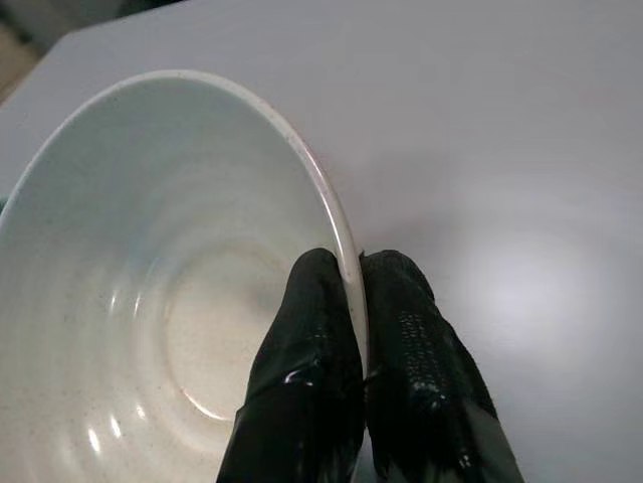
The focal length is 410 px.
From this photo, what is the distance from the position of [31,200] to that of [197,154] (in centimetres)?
6.6

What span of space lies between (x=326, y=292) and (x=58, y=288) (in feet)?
0.443

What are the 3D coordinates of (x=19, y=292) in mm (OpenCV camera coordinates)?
(-114, 20, 153)

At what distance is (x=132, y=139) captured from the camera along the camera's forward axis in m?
0.137

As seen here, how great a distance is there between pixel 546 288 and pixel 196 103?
0.144 m

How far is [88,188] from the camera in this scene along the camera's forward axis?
14.9 cm

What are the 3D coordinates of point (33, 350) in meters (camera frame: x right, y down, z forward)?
(-0.110, 0.043, 0.155)

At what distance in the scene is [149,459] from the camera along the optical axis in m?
0.146

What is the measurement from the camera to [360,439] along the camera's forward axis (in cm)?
6.9

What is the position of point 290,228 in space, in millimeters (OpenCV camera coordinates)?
(-10, -3, 130)

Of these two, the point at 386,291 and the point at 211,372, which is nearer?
the point at 386,291

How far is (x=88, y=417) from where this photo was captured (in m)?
0.154

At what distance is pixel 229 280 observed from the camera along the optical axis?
0.152m

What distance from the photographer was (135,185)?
0.149 metres

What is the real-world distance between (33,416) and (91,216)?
77mm

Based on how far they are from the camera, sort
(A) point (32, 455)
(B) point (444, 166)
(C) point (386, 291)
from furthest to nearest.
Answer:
(B) point (444, 166), (A) point (32, 455), (C) point (386, 291)

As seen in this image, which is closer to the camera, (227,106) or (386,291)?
(386,291)

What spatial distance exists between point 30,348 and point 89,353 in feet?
0.068

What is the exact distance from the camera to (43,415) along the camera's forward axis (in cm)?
15.2

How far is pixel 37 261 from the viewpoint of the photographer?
0.154m

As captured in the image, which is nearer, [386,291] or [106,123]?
[386,291]

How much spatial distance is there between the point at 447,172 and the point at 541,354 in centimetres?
9.5

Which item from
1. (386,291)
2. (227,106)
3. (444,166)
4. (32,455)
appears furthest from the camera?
(444,166)
